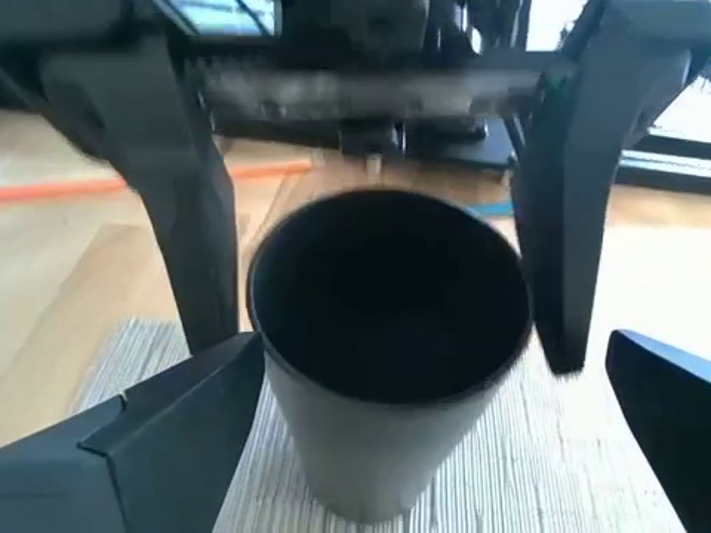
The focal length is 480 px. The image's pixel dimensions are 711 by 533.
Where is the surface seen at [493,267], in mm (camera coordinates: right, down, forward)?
(41, 0, 139)

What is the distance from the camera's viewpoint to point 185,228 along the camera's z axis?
0.378ft

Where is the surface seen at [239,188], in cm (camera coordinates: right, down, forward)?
(-8.2, -5.5, 35.1)

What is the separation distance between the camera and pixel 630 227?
0.35 metres

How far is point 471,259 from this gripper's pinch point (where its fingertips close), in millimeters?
47

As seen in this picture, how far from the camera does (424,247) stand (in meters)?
0.15

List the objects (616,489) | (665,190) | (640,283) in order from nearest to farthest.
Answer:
1. (616,489)
2. (640,283)
3. (665,190)

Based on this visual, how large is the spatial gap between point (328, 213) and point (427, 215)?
0.03 meters

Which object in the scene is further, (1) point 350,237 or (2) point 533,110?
(1) point 350,237

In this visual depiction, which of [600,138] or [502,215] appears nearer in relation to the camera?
[600,138]

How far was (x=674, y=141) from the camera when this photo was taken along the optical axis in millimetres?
399

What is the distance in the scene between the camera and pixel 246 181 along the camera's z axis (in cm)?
35.8

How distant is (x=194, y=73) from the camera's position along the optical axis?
126 mm

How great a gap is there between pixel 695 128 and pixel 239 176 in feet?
1.34

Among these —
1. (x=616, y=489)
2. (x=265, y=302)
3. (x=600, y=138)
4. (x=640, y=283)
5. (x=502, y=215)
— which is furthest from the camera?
(x=502, y=215)

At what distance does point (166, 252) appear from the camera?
115 mm

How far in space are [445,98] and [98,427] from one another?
0.360 ft

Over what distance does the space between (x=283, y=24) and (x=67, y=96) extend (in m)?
0.05

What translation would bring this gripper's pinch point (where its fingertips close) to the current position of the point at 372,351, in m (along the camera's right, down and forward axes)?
(-0.014, 0.012, 0.070)

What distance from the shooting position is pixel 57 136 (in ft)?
1.25

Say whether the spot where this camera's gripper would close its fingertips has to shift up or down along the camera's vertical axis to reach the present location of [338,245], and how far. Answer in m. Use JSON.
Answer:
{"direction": "up", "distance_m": 0.026}

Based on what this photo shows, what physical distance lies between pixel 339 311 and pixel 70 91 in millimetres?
98

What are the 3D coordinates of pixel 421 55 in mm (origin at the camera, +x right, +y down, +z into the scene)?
(18, -56, 126)

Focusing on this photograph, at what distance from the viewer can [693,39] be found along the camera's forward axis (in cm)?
11.0

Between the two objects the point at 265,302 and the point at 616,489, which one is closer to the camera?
the point at 265,302

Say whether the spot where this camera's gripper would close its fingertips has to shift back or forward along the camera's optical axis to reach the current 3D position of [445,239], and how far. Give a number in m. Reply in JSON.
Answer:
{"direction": "forward", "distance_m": 0.042}

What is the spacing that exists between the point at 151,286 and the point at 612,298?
0.28 m
